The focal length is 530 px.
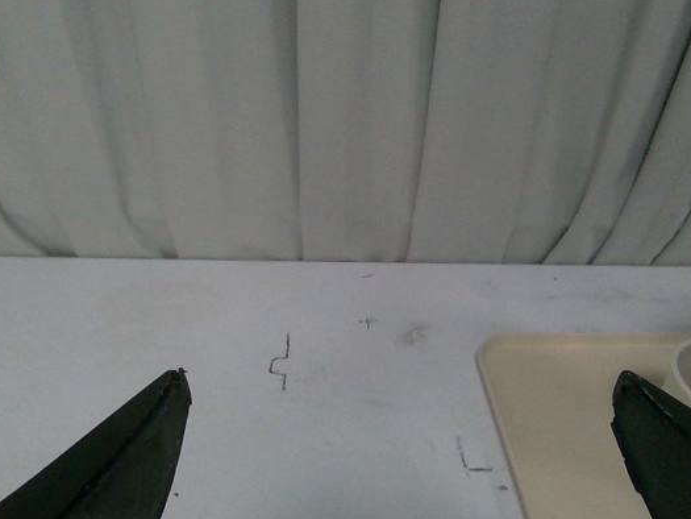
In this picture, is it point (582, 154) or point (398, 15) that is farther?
point (582, 154)

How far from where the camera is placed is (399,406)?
0.431m

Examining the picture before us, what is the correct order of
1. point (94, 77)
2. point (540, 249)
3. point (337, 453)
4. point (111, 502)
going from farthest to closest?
point (540, 249), point (94, 77), point (337, 453), point (111, 502)

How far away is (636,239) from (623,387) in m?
0.571

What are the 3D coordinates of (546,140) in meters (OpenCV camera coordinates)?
(0.198, -0.117, 0.515)

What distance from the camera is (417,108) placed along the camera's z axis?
0.486 meters

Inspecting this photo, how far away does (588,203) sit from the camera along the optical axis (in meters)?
0.557

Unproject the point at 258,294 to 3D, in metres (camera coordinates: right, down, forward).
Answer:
(-0.093, 0.037, 0.561)

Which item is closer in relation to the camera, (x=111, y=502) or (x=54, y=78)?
(x=111, y=502)

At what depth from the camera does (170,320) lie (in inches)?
20.47

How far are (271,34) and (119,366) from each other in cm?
32.0

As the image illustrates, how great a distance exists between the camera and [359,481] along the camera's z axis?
1.216ft

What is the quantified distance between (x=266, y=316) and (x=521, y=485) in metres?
0.278

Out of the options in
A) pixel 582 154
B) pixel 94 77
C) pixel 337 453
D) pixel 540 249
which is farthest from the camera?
pixel 540 249

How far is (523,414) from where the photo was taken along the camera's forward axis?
425 millimetres

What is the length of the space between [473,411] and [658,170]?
0.318m

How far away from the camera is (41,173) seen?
0.528 m

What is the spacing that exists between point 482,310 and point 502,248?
96 millimetres

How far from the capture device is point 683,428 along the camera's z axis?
82 millimetres

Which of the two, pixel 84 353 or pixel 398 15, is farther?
pixel 84 353

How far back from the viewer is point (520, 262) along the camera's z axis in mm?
622

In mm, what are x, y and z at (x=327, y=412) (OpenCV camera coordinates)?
(-15, 123, 424)

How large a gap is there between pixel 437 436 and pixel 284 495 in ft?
0.407
